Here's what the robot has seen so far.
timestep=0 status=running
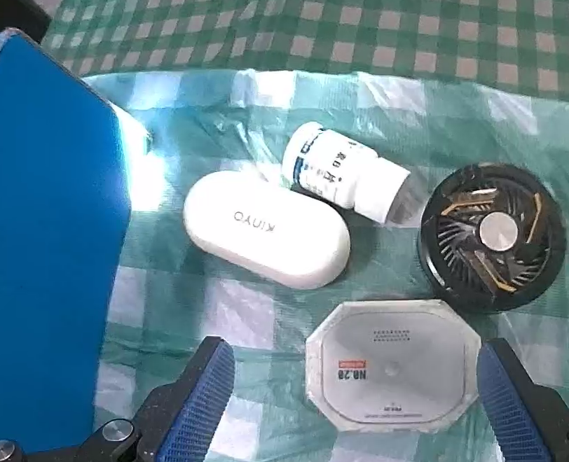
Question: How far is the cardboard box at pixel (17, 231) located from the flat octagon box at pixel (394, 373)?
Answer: 155 mm.

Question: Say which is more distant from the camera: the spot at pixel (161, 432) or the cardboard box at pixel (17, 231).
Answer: The cardboard box at pixel (17, 231).

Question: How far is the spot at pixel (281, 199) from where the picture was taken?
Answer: 173 mm.

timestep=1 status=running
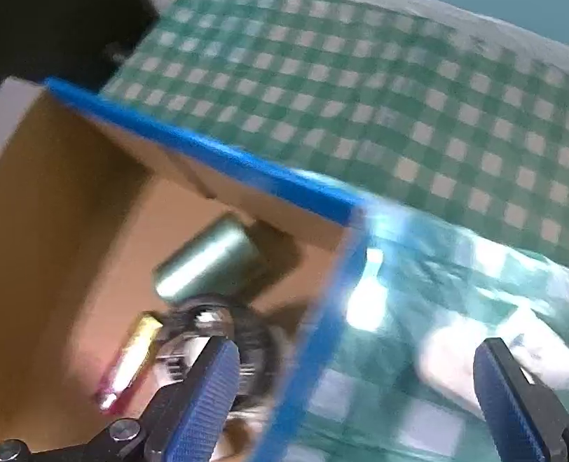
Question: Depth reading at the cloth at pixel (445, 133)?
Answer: 635 mm.

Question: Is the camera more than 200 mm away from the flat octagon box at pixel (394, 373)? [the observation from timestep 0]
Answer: No.

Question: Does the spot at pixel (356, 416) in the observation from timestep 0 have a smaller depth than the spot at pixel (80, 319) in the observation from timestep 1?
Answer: Yes.

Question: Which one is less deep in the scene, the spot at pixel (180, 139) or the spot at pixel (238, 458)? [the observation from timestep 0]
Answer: The spot at pixel (238, 458).

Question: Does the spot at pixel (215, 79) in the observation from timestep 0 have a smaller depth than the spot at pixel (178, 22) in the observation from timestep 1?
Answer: Yes.

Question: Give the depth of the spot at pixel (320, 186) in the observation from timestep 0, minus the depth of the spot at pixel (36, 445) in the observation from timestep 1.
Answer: -107 mm.

